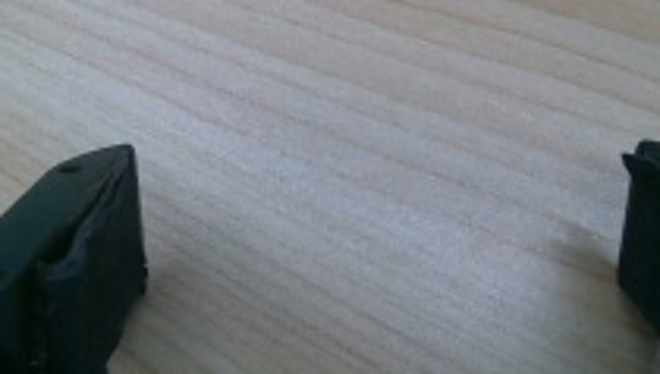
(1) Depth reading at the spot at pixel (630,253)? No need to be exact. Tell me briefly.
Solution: Estimated at 99 mm.
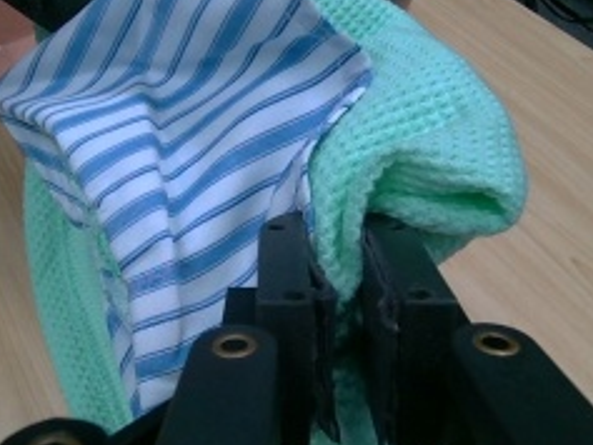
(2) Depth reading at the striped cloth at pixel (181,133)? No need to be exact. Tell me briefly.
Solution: Estimated at 123 mm.
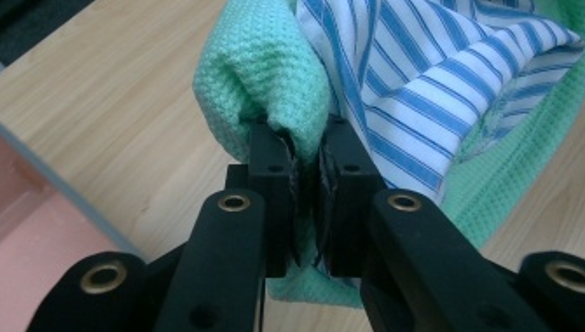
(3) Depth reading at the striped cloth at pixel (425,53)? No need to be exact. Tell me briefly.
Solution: Estimated at 116 mm.
